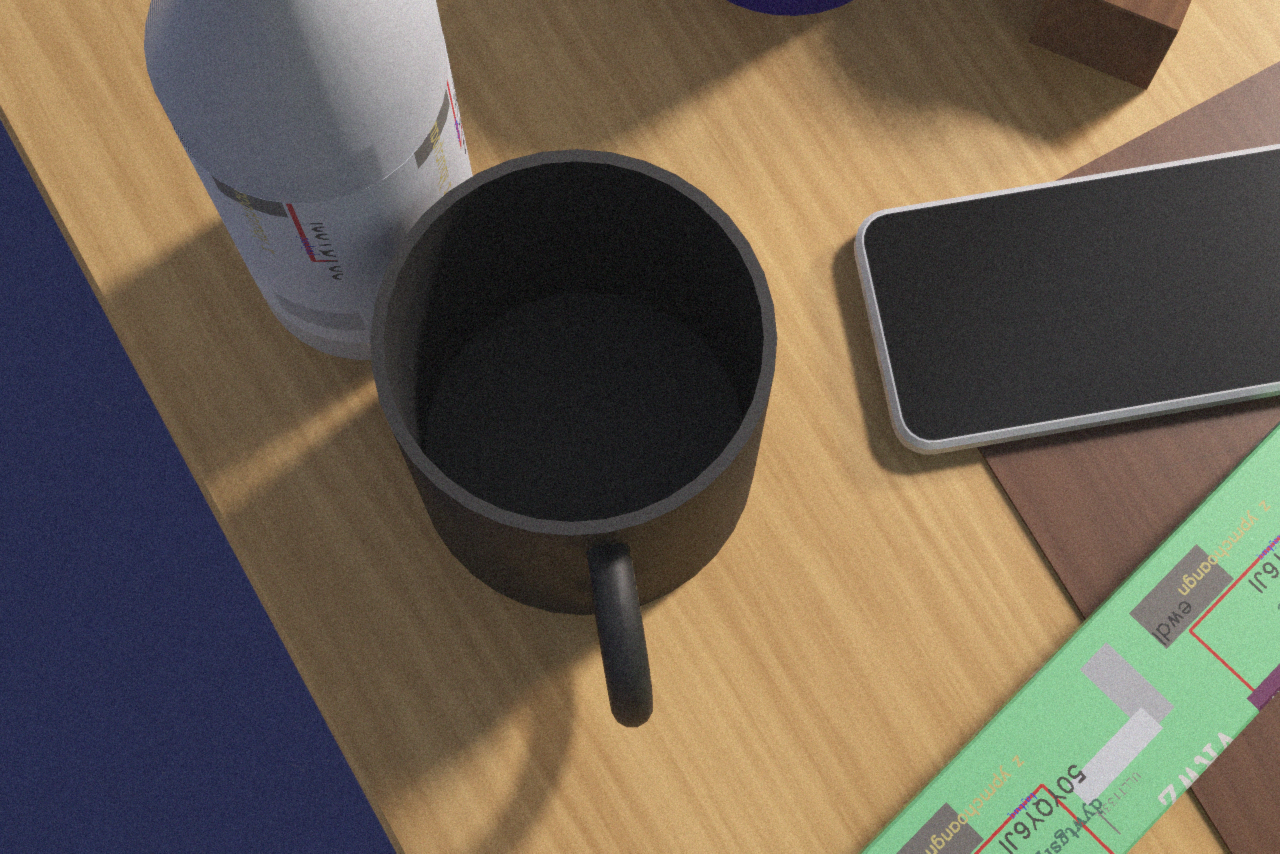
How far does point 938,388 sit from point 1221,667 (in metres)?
0.103

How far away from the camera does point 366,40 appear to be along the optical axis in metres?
0.411

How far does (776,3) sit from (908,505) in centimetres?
14.7

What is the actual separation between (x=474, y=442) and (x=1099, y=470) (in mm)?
165

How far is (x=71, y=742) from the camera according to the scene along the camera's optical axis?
4.547 feet

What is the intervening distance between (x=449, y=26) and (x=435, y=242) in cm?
12.6

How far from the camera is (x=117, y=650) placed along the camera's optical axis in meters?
1.403

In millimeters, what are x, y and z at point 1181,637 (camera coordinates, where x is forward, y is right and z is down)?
(486, 130, 50)

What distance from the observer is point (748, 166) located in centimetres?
56.2

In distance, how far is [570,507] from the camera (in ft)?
1.743

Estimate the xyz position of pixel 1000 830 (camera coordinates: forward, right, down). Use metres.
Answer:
(0.473, 0.084, 0.094)

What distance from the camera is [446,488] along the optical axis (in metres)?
0.442

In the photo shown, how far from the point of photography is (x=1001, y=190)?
0.551m

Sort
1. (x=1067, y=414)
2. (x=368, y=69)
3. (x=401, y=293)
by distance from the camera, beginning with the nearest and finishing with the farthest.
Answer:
(x=368, y=69) → (x=401, y=293) → (x=1067, y=414)

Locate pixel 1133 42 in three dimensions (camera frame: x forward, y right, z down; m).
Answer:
(0.548, 0.133, -0.104)

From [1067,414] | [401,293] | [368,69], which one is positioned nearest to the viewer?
[368,69]

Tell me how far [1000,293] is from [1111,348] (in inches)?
1.28

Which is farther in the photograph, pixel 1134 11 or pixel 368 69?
pixel 1134 11

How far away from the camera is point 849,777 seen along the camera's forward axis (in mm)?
516

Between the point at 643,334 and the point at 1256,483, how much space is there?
0.162m

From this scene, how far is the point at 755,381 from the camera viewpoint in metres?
0.485
